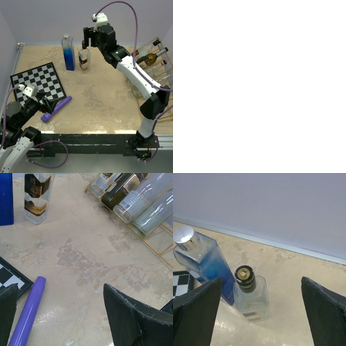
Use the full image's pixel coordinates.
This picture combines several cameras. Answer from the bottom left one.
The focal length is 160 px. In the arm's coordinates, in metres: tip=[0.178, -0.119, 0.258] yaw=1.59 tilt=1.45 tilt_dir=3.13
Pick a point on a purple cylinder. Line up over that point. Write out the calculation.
Purple cylinder: pixel (29, 313)
Going straight down, the gripper lands at: (38, 332)
Error right in the image ≈ -0.025 m
Error up in the image ≈ 0.032 m
Image right, in the arm's axes = (cos(yaw), sin(yaw)) = (cos(1.59), sin(1.59)) = (-0.019, 1.000)
Image up, in the arm's axes = (-sin(yaw), cos(yaw)) = (-1.000, -0.019)
Move = error right · image right + error up · image up = -0.025 · (-0.019, 1.000) + 0.032 · (-1.000, -0.019) = (-0.032, -0.026) m
Target = tip + move = (0.178, -0.119) + (-0.032, -0.026) = (0.146, -0.145) m
Distance to move = √((-0.032)² + (-0.026)²) = 0.041 m
Already lined up (within 0.02 m)? 0.041 ≥ 0.02, so no
